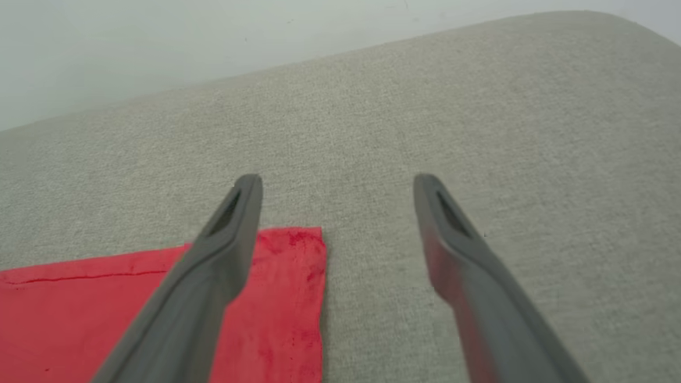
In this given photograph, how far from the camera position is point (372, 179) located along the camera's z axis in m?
0.234

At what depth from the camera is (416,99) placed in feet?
0.935

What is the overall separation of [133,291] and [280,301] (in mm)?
84

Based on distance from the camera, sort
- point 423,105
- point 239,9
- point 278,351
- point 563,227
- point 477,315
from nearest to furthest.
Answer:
point 477,315
point 278,351
point 563,227
point 423,105
point 239,9

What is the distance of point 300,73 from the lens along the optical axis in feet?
1.180

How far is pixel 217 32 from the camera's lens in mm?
517

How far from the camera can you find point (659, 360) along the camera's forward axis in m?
0.152

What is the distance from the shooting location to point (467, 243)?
81 millimetres

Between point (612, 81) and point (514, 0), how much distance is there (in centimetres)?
31.8

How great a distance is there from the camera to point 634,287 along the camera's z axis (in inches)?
6.72

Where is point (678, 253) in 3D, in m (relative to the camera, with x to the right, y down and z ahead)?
(0.157, 0.029, 0.178)

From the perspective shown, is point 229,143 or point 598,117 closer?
point 598,117

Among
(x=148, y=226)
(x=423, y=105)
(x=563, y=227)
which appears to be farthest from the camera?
(x=423, y=105)

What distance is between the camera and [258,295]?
0.188m

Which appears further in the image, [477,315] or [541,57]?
[541,57]

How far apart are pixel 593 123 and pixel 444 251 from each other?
217 millimetres

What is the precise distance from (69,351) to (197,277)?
0.167 metres

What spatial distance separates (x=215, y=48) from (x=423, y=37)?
0.312 meters

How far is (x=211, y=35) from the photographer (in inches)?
20.45

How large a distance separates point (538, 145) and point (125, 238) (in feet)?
0.857

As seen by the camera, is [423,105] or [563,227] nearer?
[563,227]

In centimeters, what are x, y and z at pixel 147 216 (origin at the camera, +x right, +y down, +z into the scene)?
(-12.5, 1.6, 24.5)

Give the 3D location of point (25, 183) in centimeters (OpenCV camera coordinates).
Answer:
(-25.7, -0.6, 30.0)
